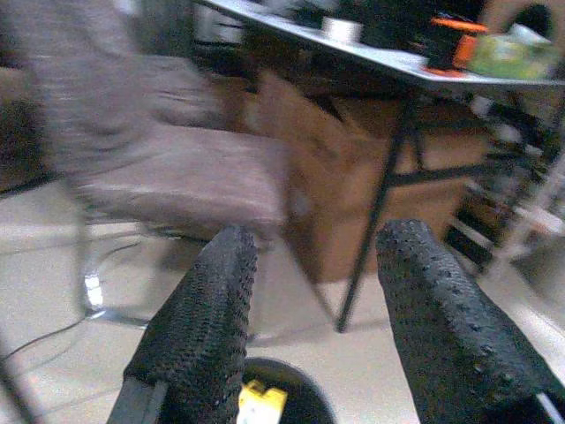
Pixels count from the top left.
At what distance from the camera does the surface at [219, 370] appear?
2.5 inches
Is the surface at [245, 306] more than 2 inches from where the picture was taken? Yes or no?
yes
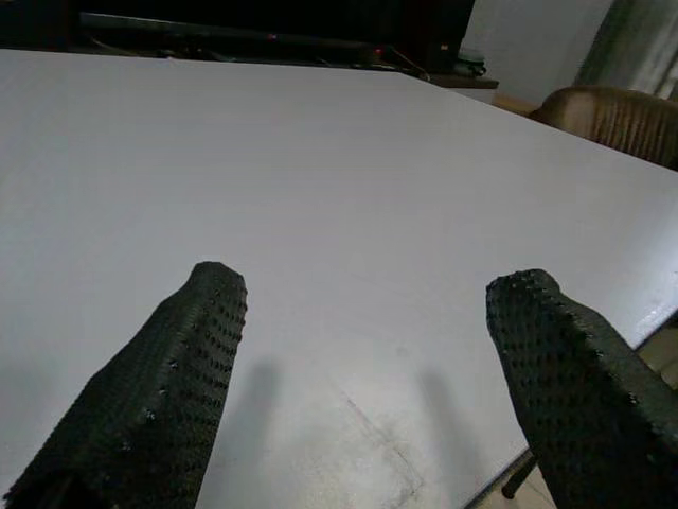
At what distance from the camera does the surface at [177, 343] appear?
2.6 inches
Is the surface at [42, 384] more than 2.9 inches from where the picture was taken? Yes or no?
yes
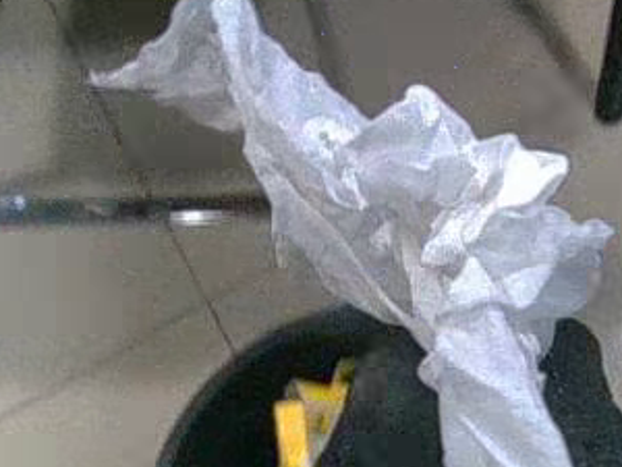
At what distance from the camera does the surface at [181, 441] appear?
17.6 inches
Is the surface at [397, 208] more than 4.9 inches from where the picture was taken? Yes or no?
no
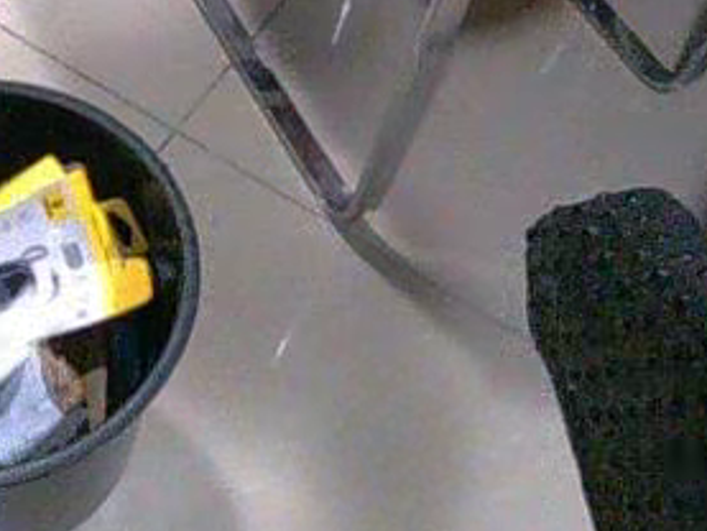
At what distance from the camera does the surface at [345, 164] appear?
35.6 inches
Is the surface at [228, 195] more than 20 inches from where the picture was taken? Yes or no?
yes
